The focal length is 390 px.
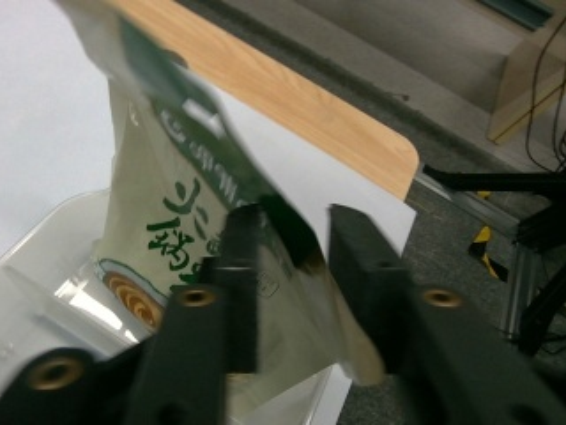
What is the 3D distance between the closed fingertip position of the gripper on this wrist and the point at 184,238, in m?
0.061

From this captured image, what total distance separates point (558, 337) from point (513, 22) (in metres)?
0.878

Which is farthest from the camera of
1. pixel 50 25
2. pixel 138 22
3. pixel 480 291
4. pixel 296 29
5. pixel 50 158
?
pixel 296 29

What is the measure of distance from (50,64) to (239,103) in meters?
0.149

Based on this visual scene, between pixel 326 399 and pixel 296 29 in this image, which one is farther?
pixel 296 29

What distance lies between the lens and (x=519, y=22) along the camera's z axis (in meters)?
1.098

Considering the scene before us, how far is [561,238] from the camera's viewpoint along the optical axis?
3.673 feet

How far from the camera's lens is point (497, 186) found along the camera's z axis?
3.679 ft

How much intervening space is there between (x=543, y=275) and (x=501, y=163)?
0.393 meters

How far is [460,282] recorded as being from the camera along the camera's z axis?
1.081m

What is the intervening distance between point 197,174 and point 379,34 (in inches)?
62.43

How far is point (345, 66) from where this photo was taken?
135.9cm

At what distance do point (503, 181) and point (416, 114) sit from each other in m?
0.376

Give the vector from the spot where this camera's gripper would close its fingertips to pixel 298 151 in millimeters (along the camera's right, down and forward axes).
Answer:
(9, -56, 200)

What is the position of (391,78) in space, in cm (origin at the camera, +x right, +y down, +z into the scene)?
(38.6, -47.8, 139.4)

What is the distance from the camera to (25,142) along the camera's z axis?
249 millimetres

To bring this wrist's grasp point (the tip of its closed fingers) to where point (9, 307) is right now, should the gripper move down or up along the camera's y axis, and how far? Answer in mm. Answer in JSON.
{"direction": "down", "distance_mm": 41}

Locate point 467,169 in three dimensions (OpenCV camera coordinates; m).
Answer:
(0.599, -0.141, 1.283)

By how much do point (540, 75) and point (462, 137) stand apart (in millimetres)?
272

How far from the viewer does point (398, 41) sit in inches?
59.46

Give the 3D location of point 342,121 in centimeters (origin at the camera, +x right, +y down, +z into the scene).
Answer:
(5.6, -8.7, 37.2)

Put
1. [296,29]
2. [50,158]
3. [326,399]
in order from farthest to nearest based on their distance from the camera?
[296,29] → [50,158] → [326,399]

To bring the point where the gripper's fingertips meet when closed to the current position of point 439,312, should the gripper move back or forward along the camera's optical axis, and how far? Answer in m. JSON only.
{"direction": "back", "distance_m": 0.046}

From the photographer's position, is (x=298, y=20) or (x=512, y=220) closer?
(x=512, y=220)

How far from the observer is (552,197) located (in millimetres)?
1084

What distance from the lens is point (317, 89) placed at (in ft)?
1.258

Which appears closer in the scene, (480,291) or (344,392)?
(344,392)
